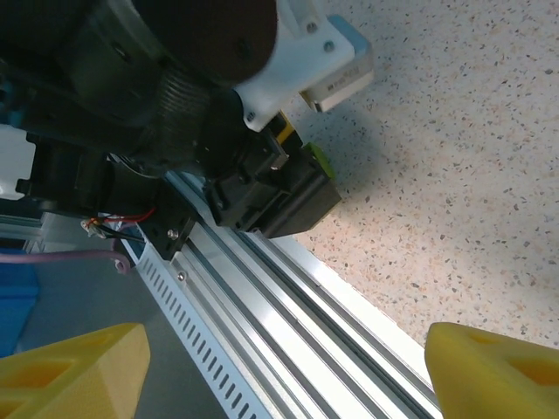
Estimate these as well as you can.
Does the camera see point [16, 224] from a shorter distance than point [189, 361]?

No.

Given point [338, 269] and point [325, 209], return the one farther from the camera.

point [338, 269]

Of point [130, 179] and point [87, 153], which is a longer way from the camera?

point [130, 179]

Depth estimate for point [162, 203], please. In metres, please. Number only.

0.415

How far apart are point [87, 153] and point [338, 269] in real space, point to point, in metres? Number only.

0.271

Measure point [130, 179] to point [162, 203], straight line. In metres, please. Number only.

0.046

